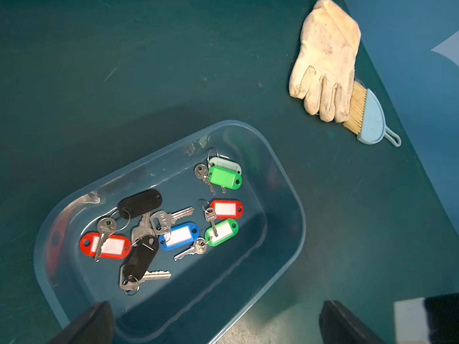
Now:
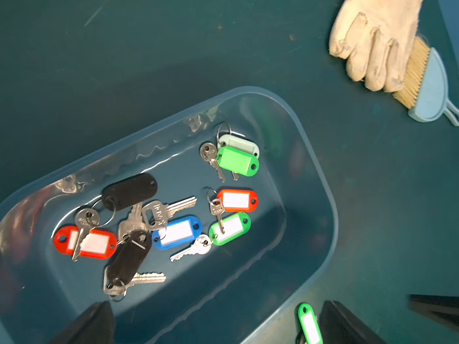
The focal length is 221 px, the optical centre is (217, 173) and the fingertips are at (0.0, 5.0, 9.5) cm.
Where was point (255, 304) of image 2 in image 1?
[244, 293]
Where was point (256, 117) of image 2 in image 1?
[237, 143]
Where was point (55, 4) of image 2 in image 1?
[83, 65]
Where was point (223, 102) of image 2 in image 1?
[211, 132]
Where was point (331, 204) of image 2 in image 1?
[300, 209]
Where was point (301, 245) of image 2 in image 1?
[279, 243]
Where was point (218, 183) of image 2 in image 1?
[210, 195]
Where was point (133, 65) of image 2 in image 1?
[140, 107]
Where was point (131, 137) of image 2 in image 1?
[141, 160]
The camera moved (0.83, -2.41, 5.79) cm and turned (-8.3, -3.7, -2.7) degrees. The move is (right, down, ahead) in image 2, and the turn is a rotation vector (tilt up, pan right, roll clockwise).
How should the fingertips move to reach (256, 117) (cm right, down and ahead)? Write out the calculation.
In image 1: (237, 143)
Lens distortion: small
Without the rotation = (237, 143) rotated by (8.3, 3.7, 2.7) degrees = (255, 110)
Disparity in y = 110 - 117 = -7 px, too small to triangulate
Estimated depth: about 21.8 cm
Right of the camera: about 3.8 cm
Down from the camera: about -5.2 cm
Offset = (right, down, depth) - fingertips = (3.8, -5.2, 21.8) - (0.0, 5.0, 9.5) = (3.8, -10.2, 12.3) cm
Between the fingers? no
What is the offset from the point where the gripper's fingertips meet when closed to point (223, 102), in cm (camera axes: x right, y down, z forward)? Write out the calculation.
In image 1: (211, 132)
Lens distortion: small
Without the rotation = (211, 132) rotated by (8.3, 3.7, 2.7) degrees = (228, 98)
Disparity in x = 228 - 223 = 5 px, too small to triangulate
Estimated depth: about 18.6 cm
Right of the camera: about 0.5 cm
Down from the camera: about -5.6 cm
Offset = (right, down, depth) - fingertips = (0.5, -5.6, 18.6) - (0.0, 5.0, 9.5) = (0.5, -10.6, 9.1) cm
Between the fingers? no
